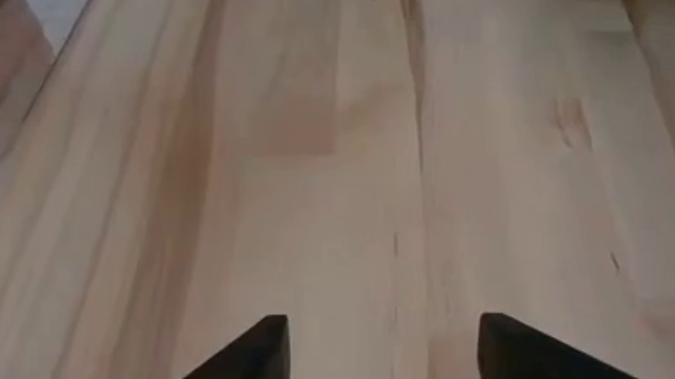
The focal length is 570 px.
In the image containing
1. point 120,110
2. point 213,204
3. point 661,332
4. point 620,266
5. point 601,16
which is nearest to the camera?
point 661,332

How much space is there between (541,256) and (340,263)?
0.312 ft

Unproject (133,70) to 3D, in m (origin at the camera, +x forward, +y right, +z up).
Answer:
(0.363, -0.130, 0.075)

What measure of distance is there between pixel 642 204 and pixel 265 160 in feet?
0.64

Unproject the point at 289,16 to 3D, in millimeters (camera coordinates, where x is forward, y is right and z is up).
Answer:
(391, -33, 116)

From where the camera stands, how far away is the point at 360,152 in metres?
0.31

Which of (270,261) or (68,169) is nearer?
(270,261)

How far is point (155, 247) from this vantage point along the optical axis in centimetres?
27.7

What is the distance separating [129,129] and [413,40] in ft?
0.60

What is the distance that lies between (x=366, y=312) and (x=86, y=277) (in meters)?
0.14

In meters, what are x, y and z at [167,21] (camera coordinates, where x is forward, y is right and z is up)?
(0.394, -0.116, 0.114)

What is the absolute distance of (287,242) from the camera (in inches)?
10.84

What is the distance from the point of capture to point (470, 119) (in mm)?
324

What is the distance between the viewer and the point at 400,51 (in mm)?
364

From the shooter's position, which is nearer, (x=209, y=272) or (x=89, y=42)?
(x=209, y=272)

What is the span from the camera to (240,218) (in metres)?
0.29

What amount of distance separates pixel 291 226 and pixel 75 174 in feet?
0.42

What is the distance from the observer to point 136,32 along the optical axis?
15.27 inches

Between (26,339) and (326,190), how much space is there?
0.521 feet

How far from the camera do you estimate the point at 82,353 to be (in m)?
0.24

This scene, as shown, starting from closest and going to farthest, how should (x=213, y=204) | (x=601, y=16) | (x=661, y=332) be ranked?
(x=661, y=332) < (x=213, y=204) < (x=601, y=16)

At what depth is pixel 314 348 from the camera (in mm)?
240

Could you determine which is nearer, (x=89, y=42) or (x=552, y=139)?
(x=552, y=139)
